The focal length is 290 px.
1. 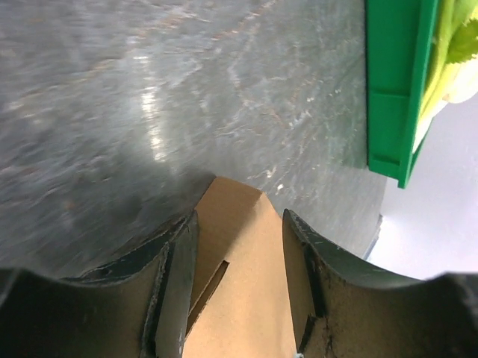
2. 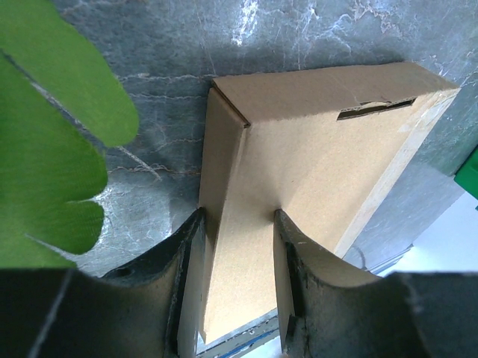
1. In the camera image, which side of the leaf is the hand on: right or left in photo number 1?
left
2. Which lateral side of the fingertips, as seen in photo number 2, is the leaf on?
left
